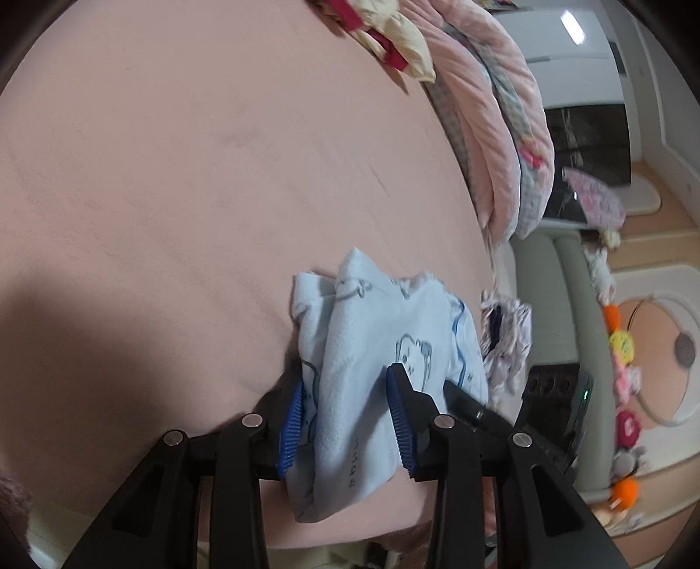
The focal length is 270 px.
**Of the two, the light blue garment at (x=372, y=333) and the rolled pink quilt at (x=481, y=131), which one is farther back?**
the rolled pink quilt

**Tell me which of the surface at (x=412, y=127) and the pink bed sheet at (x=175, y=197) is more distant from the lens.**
the surface at (x=412, y=127)

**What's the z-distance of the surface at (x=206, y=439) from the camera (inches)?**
2.8 in

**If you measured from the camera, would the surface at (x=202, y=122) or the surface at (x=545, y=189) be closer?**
the surface at (x=202, y=122)

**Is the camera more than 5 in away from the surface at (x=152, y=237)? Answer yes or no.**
no

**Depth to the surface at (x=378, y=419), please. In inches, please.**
4.5 in

